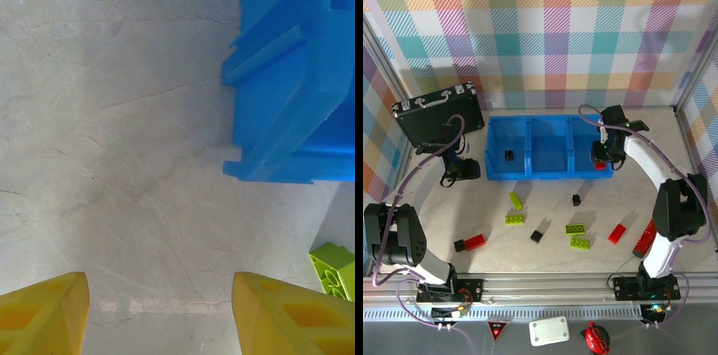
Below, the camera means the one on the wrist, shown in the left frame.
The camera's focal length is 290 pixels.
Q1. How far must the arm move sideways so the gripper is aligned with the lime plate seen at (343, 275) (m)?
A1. 0.122 metres right

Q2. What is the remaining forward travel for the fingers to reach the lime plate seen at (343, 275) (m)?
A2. 0.074 metres

